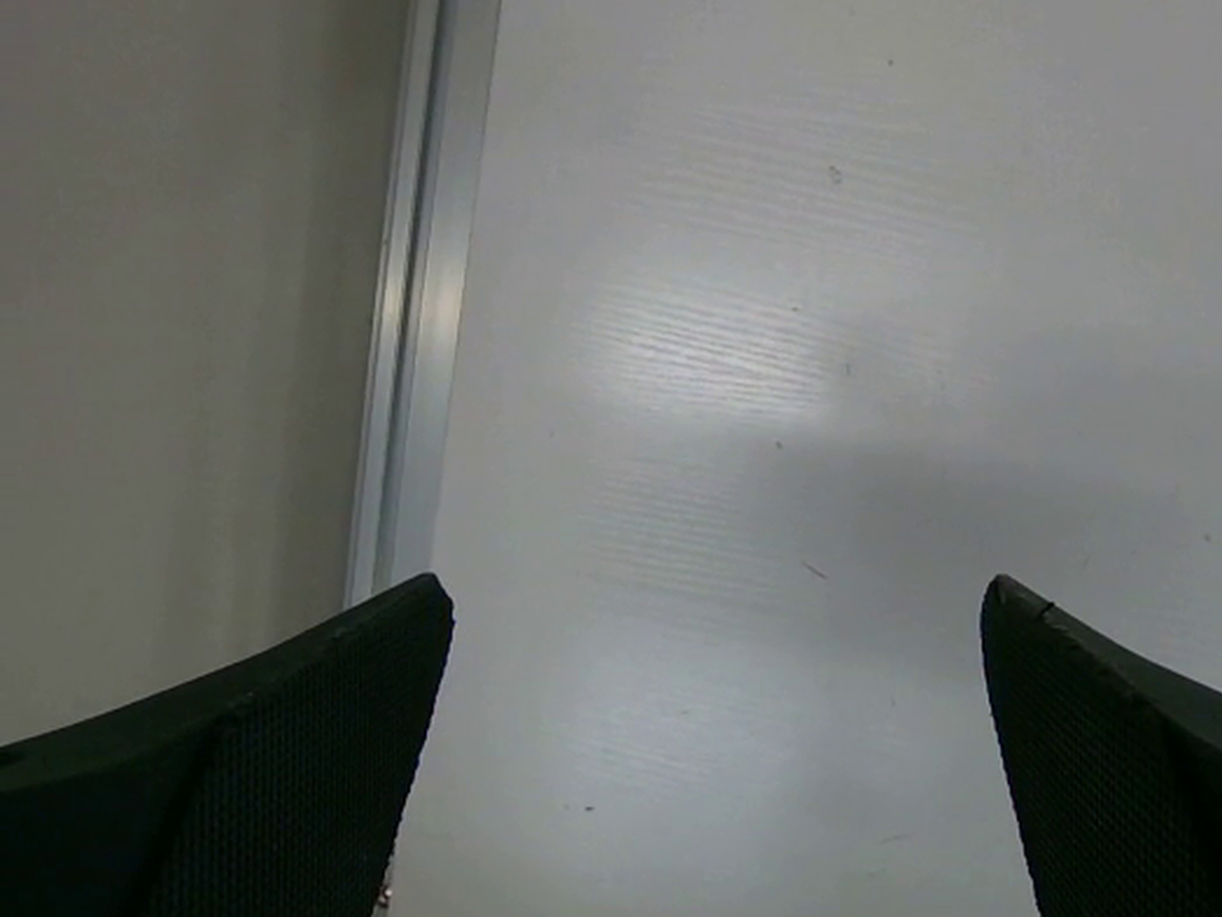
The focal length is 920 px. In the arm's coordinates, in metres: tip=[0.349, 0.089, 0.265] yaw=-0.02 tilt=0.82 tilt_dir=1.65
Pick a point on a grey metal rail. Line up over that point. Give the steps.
Grey metal rail: at (432, 267)
Where the gripper would land: (795, 482)
Error right in the image ≈ -0.169 m
Error up in the image ≈ 0.096 m
Image right, in the arm's axes = (cos(yaw), sin(yaw)) = (cos(-0.02), sin(-0.02)) = (1.000, -0.020)
Image up, in the arm's axes = (-sin(yaw), cos(yaw)) = (0.020, 1.000)
Move = error right * image right + error up * image up = -0.169 * (1.000, -0.020) + 0.096 * (0.020, 1.000) = (-0.167, 0.099) m
Goal = tip + move = (0.349, 0.089) + (-0.167, 0.099) = (0.182, 0.188) m
Length of the move = sqrt((-0.167)^2 + 0.099^2) = 0.194 m
Lined up before the move (within 0.02 m)? 0.194 >= 0.02, so no
